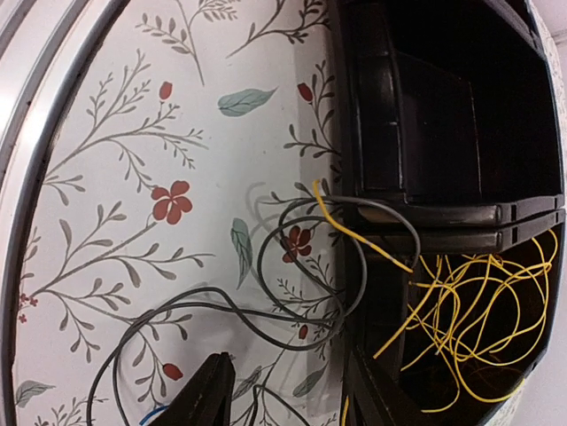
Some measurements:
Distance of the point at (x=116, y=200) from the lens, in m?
Roughly 0.111 meters.
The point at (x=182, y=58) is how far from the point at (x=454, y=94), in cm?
Roughly 20.1 centimeters.
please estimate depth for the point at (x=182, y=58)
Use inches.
Roughly 4.7 inches.
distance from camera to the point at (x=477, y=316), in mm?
Roughly 197 millimeters.
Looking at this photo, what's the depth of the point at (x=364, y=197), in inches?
Roughly 4.8 inches.
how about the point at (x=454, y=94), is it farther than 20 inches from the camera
No.
